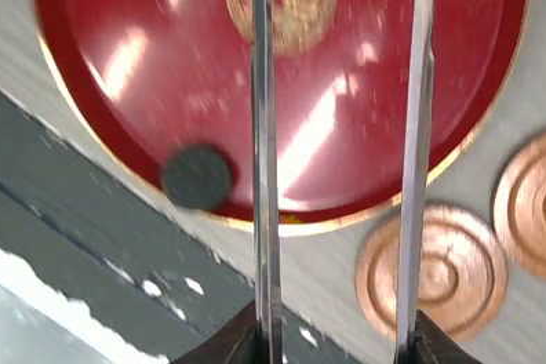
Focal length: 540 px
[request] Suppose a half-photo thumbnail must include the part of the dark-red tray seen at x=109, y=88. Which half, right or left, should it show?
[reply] left
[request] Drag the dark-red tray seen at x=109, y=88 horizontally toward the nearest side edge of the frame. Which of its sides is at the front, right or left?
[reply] left
